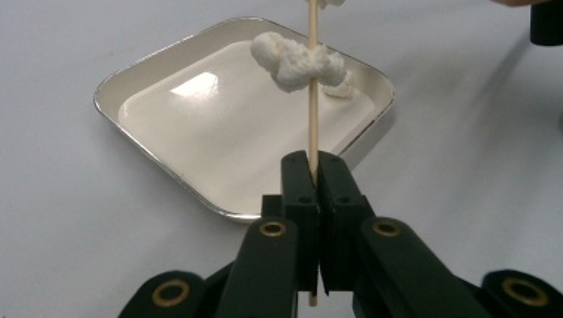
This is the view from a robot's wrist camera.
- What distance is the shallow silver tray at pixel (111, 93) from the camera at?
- approximately 8.0 inches
